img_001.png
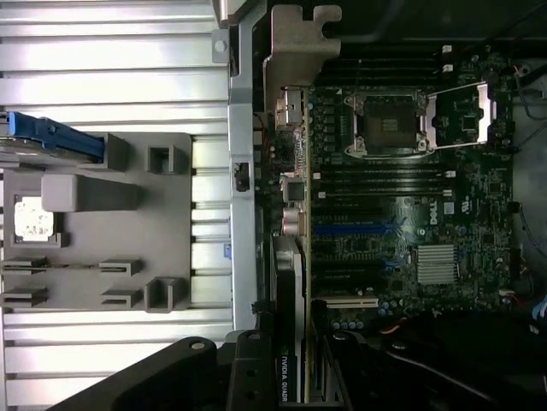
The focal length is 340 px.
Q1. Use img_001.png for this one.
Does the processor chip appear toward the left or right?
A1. right

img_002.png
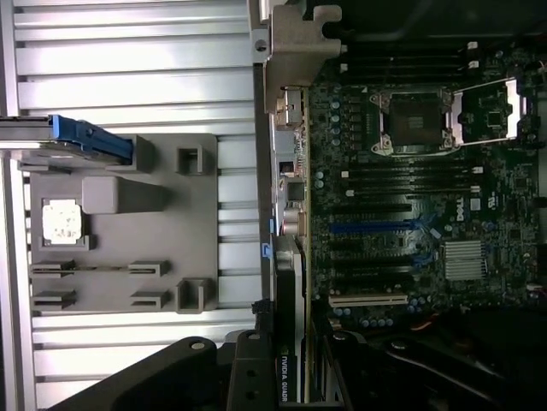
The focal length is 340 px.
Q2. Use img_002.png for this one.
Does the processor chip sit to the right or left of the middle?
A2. left

